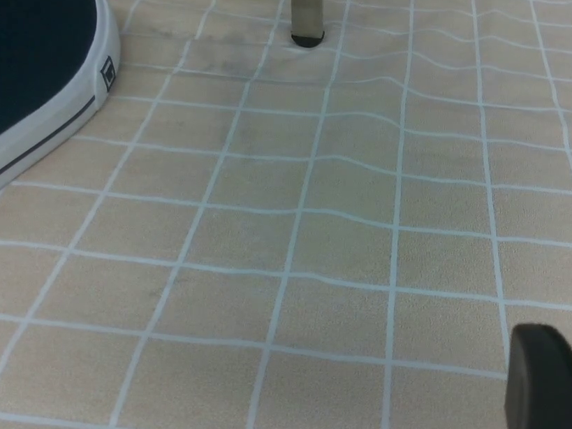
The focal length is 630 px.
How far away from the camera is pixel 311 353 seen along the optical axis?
258mm

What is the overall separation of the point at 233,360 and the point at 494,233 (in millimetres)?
141

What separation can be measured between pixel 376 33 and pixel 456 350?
11.28 inches

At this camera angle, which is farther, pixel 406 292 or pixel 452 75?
pixel 452 75

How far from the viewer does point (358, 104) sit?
15.57 inches

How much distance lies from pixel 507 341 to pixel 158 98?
0.26 metres

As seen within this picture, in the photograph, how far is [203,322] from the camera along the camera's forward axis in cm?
27.3

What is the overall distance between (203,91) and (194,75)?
2.2 centimetres

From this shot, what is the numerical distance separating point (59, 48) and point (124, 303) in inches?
6.94

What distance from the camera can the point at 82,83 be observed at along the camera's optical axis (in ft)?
1.19

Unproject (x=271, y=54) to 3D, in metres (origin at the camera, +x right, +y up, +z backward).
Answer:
(-0.010, 0.112, -0.449)

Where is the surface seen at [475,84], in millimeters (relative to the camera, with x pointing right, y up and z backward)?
(125, 86, -410)

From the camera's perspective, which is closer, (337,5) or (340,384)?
(340,384)

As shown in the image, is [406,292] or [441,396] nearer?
[441,396]

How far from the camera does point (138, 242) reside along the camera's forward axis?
313 millimetres

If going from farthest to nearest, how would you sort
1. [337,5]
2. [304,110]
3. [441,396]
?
[337,5]
[304,110]
[441,396]

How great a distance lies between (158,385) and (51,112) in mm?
169

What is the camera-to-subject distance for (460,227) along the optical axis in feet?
1.01

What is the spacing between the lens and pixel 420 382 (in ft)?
0.80

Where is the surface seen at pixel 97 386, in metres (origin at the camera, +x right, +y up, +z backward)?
(-0.072, -0.067, -0.254)

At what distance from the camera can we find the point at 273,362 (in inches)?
10.08

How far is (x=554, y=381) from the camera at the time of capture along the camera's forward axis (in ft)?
0.28

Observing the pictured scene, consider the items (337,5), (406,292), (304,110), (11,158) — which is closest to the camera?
(406,292)
